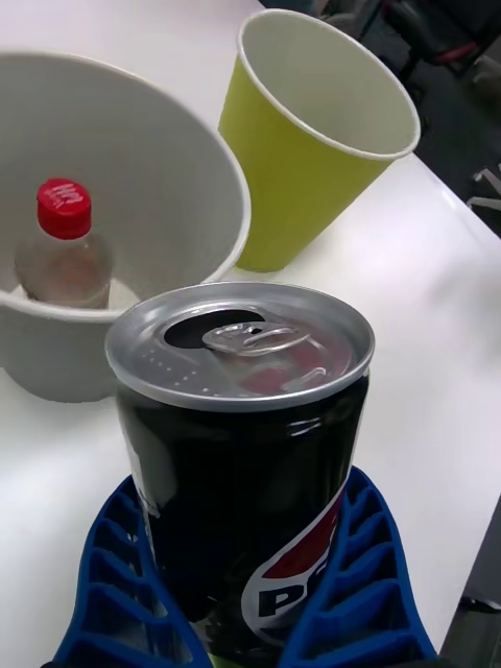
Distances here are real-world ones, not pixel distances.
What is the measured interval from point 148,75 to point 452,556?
2.668 ft

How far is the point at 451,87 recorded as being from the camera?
3106mm

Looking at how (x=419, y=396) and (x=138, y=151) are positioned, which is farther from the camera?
(x=419, y=396)

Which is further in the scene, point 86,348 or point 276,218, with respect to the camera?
point 276,218

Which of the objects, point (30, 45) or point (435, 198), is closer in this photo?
point (30, 45)

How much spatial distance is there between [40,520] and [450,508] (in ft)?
1.529

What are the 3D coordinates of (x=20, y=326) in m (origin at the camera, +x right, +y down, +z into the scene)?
(-0.125, -0.006, 0.223)

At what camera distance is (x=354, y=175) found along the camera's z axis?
393 mm

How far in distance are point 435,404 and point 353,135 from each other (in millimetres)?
379

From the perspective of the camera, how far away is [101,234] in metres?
0.426

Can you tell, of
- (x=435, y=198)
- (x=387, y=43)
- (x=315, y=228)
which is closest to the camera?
(x=315, y=228)

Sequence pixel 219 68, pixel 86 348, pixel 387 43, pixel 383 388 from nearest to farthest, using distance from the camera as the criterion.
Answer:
1. pixel 86 348
2. pixel 383 388
3. pixel 219 68
4. pixel 387 43

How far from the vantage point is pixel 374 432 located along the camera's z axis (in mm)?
520

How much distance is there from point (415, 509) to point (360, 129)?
18.40 inches

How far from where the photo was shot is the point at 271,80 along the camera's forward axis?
488 millimetres

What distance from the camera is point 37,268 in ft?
0.910

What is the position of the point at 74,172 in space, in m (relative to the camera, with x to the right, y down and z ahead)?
(-0.146, -0.138, 0.343)

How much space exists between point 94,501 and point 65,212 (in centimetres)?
25.9

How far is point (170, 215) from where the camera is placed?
0.370 meters

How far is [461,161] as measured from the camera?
2647 mm

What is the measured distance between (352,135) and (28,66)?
37.3 cm

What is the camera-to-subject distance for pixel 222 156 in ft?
0.977

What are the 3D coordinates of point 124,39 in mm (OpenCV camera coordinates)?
(-206, -493, 674)
